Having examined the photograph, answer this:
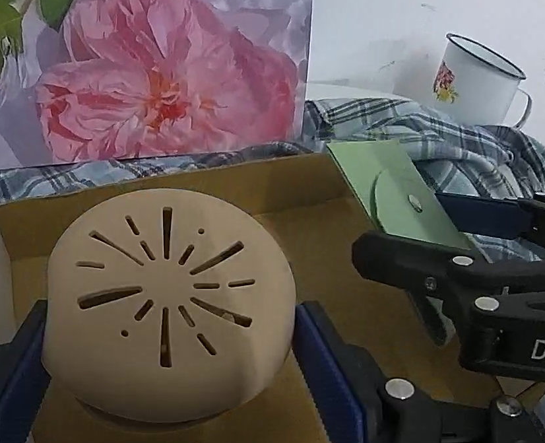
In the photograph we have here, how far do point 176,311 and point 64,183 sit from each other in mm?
156

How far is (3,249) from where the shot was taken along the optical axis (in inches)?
6.18

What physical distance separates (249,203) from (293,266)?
4.4 centimetres

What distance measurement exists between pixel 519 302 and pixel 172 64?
9.02 inches

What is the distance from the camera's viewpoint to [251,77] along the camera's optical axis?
26.7 cm

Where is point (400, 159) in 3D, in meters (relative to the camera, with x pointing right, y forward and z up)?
(0.066, 0.198, 0.030)

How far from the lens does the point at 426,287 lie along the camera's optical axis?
5.27 inches

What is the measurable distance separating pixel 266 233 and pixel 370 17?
1.265 ft

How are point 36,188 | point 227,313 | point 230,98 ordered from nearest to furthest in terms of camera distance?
point 227,313 < point 36,188 < point 230,98

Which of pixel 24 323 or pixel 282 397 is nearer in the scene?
pixel 24 323

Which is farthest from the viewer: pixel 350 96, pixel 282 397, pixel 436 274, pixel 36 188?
pixel 350 96

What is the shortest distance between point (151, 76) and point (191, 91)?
0.028 meters

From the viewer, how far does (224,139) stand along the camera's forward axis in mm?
280

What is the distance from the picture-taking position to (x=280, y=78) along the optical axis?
277mm

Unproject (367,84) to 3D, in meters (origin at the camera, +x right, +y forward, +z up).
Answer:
(0.126, 0.481, 0.167)

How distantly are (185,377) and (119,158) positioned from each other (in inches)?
7.67

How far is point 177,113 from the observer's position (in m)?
0.256

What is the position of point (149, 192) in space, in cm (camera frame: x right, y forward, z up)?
(-4.0, 12.8, 0.9)

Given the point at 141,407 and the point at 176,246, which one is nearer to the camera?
the point at 141,407

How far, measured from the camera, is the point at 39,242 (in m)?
0.171

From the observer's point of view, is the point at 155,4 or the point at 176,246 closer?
the point at 176,246

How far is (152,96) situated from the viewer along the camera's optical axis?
0.243 meters

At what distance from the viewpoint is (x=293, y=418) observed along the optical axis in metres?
0.163
